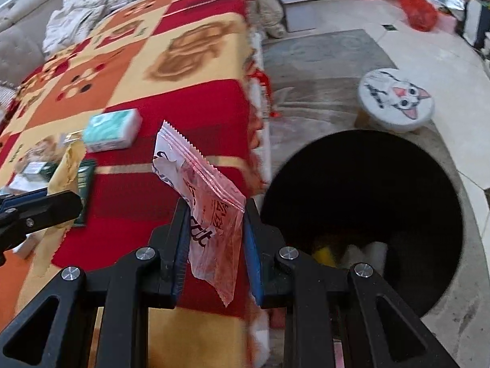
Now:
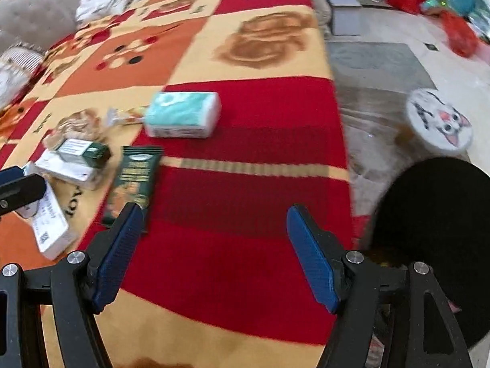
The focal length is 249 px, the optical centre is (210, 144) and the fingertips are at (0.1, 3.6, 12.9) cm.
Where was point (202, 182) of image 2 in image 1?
[125, 182]
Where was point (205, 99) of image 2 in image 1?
[125, 115]
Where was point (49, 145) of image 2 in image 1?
[17, 170]
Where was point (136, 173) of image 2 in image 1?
[77, 182]
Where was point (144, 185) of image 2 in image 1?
[83, 190]
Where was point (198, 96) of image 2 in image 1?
[120, 114]
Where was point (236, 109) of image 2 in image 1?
[154, 120]
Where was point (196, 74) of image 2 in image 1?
[128, 94]
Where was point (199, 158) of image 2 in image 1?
[123, 164]
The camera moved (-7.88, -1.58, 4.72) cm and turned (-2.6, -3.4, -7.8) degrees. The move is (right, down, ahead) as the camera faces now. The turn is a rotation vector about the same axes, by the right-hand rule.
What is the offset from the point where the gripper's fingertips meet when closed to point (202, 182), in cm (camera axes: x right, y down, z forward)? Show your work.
Same point in image 1: (125, 182)
Lens distortion: too large to triangulate
Depth by eye ≈ 22.6 cm
Right of the camera = (x - centre x) * depth / focal length = (202 - 210) * 22.6 / 249 = -0.7 cm
Down from the camera = (y - centre y) * depth / focal length = (182 - 144) * 22.6 / 249 = 3.4 cm
Offset = (right, down, depth) - fingertips = (-0.7, 3.4, 22.6) - (0.1, 3.6, 12.9) = (-0.8, -0.2, 9.7) cm
If I closed now, would that point be between the fingertips? no
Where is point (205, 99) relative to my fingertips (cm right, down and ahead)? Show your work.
Same point in image 1: (125, 115)
Lens distortion: too large to triangulate
Depth by eye ≈ 26.5 cm
Right of the camera = (x - centre x) * depth / focal length = (205 - 210) * 26.5 / 249 = -0.5 cm
Down from the camera = (y - centre y) * depth / focal length = (99 - 144) * 26.5 / 249 = -4.8 cm
Offset = (right, down, depth) - fingertips = (-0.5, -4.8, 26.5) - (0.1, 3.6, 12.9) = (-0.6, -8.4, 13.6) cm
If I closed now, would that point be between the fingertips? no
